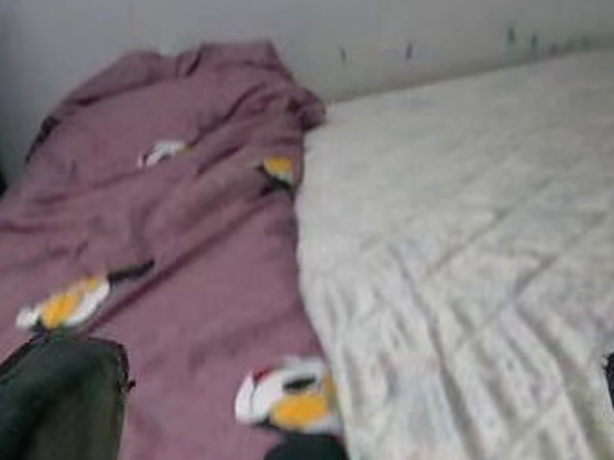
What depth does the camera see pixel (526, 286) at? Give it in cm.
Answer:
59.9 cm.
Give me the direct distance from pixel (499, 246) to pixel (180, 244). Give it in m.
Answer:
0.319 m.
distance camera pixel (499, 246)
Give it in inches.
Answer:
26.7 in.
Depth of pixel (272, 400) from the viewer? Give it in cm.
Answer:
48.9 cm.
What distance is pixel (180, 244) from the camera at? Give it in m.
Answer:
0.771 m.
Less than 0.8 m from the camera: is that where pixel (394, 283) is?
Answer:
Yes.
